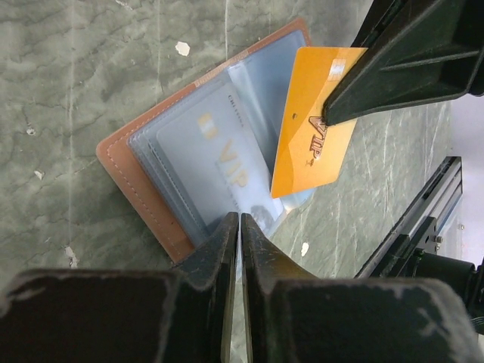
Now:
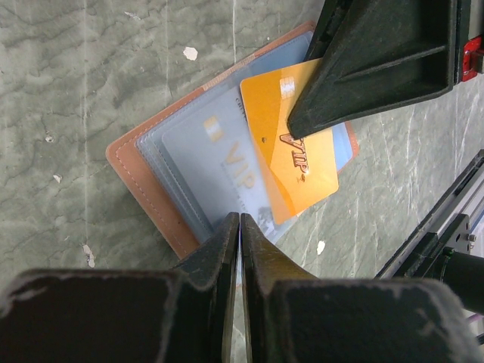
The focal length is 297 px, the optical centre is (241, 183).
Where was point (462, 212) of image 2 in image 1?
[430, 215]
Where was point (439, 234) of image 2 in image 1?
[410, 236]
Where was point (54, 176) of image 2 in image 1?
[35, 172]
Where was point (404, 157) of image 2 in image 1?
[382, 162]
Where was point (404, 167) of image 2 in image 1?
[381, 171]
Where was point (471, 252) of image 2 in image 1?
[438, 253]
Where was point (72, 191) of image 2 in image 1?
[55, 189]
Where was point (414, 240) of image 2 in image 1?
[388, 242]
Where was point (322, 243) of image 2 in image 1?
[306, 244]
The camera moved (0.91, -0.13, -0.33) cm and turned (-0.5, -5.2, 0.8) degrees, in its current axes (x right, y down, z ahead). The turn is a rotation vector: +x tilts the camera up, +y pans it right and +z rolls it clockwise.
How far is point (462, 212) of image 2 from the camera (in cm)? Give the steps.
Match in image 1: (430, 215)
Lens distortion: small
With the camera's turn undone = (430, 215) rotated by (0.5, 5.2, -0.8) degrees = (471, 211)
Parallax in x = 471 - 462 = 9 px, too small to triangulate
Depth ~ 41.9 cm
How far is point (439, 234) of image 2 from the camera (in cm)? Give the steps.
Match in image 1: (410, 236)
Lens distortion: small
With the camera's turn undone = (410, 236) rotated by (0.5, 5.2, -0.8) degrees = (448, 234)
Parallax in x = 448 - 439 = 9 px, too small to triangulate
Depth ~ 36.8 cm
